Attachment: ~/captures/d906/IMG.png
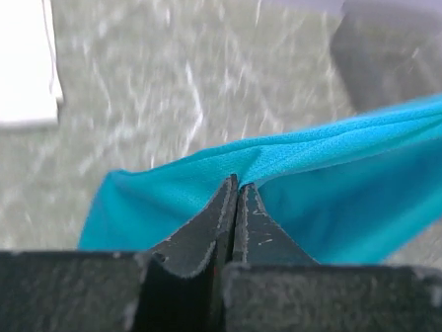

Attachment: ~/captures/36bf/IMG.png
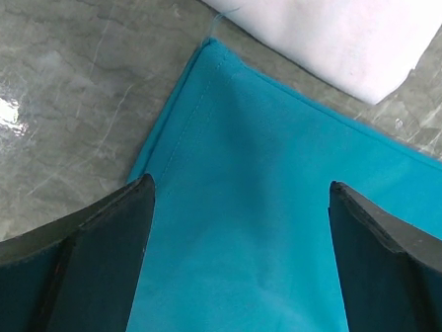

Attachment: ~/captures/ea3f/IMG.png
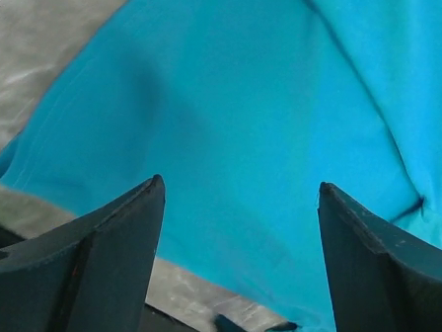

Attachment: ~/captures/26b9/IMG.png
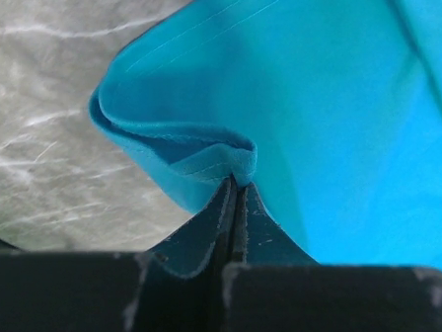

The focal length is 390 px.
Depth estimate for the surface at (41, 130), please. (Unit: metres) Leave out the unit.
0.198

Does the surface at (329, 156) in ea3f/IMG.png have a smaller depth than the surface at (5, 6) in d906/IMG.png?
Yes

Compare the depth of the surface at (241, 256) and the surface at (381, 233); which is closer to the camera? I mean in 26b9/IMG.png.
surface at (241, 256)

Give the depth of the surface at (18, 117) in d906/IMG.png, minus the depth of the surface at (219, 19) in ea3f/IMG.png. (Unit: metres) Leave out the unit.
0.205

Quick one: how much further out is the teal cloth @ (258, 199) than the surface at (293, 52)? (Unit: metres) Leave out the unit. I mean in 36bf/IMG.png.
0.045

